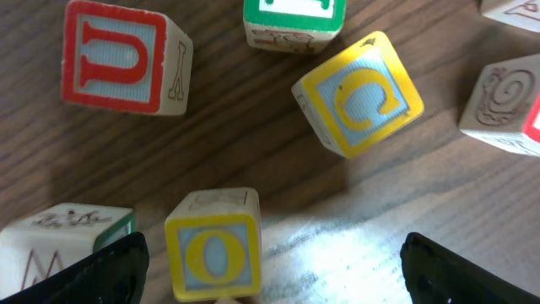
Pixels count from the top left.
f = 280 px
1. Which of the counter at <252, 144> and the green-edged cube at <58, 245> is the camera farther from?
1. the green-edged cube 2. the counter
2. the counter
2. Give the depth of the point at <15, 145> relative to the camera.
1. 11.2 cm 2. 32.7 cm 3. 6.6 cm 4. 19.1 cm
1. 11.2 cm
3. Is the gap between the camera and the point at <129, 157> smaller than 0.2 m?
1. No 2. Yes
2. Yes
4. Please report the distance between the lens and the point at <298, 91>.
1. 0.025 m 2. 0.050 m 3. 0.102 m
3. 0.102 m
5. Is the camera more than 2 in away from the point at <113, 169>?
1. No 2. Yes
2. Yes
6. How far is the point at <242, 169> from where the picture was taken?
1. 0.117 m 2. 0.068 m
1. 0.117 m
